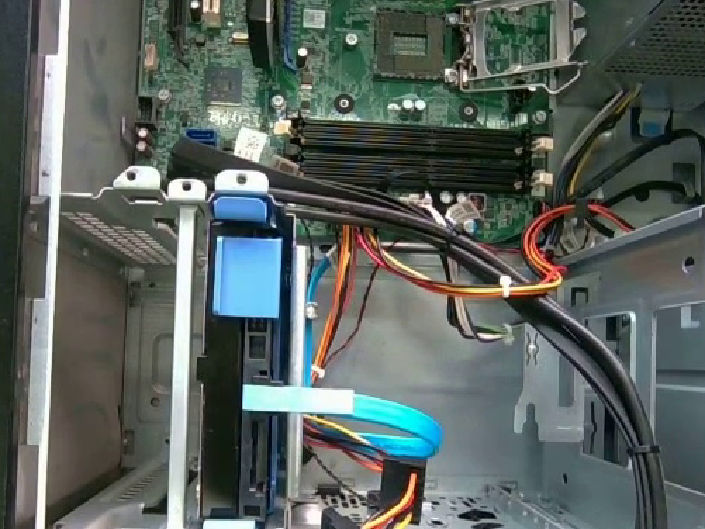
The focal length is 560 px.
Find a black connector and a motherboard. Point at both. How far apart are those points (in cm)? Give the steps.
Black connector: at (397, 470), depth ≈ 20.1 cm
Motherboard: at (359, 92), depth ≈ 32.8 cm
Gap across the image ≈ 19.5 cm
Depth gap = 32.8 - 20.1 = 12.7 cm
Distance = sqrt(gap across the image^2 + depth gap^2) = sqrt(19.5^2 + 12.7^2) = 23.3 cm
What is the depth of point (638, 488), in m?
0.206
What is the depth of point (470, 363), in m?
0.346
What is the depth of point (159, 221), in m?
0.221
